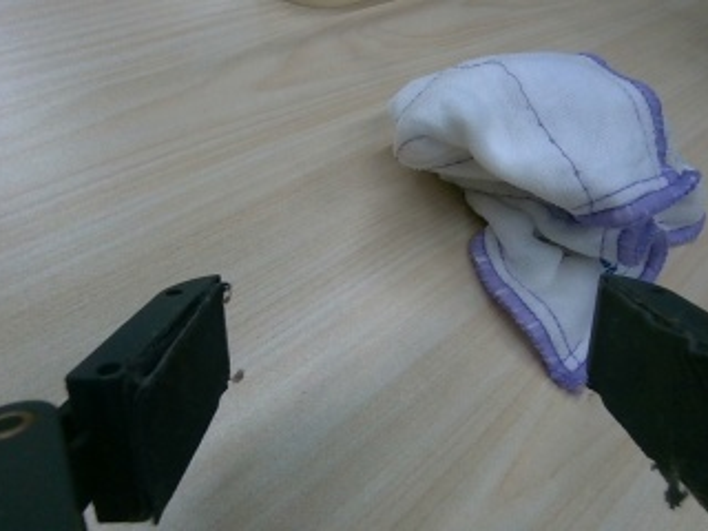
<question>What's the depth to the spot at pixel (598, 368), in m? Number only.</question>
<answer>0.088</answer>
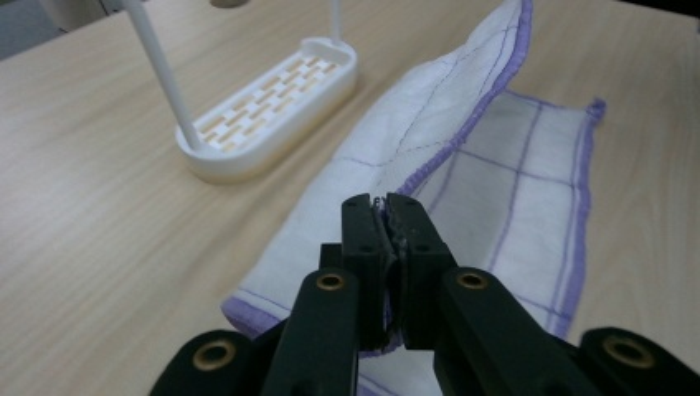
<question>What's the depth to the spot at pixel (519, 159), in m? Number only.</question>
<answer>0.257</answer>
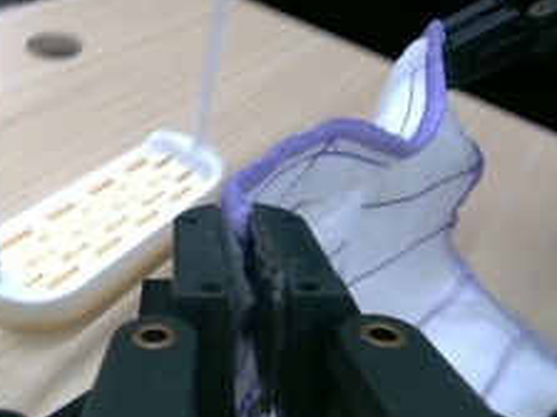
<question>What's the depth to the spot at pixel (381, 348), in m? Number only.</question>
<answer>0.071</answer>
